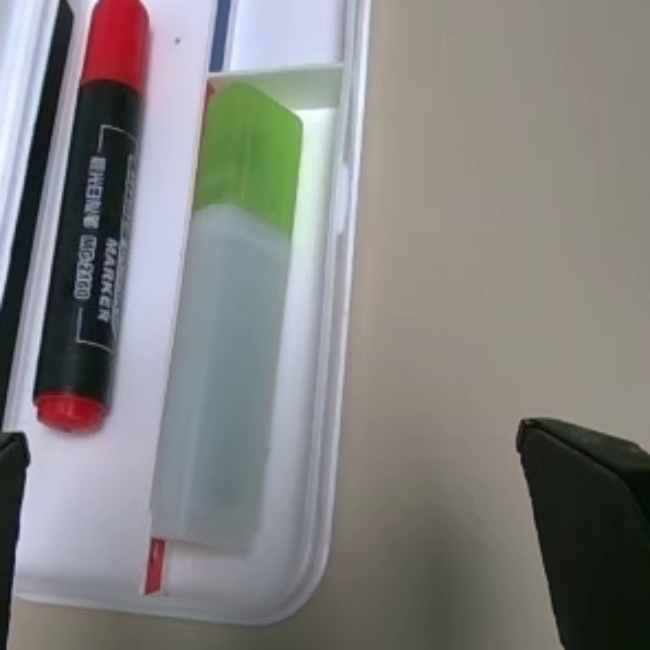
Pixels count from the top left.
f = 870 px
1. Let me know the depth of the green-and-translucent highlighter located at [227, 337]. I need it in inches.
7.8 inches.
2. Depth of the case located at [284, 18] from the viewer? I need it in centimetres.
23.7 centimetres.
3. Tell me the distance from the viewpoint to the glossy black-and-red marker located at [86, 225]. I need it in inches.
8.6 inches.
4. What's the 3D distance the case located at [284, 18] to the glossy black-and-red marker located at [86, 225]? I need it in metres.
0.082 metres.
